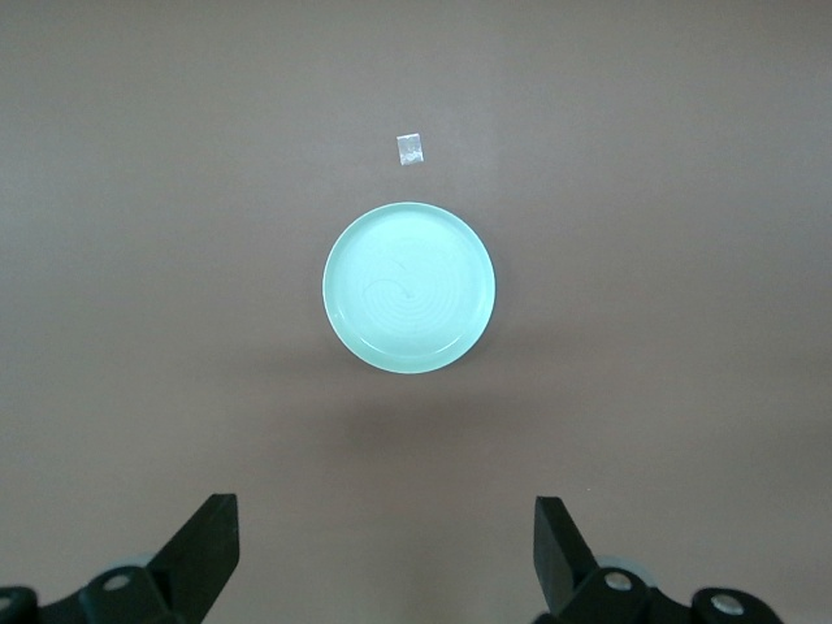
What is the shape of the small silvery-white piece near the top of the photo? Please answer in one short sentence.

It is roughly rectangular.

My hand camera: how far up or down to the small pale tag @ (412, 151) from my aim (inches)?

Up 8.1 inches.

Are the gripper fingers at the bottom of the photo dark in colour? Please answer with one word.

Yes

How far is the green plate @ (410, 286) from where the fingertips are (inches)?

Approx. 15.8 inches.

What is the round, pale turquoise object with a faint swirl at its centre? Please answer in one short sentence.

It is a plate.

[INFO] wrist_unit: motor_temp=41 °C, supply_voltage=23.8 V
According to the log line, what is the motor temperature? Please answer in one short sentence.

The motor temperature is 41 °C.

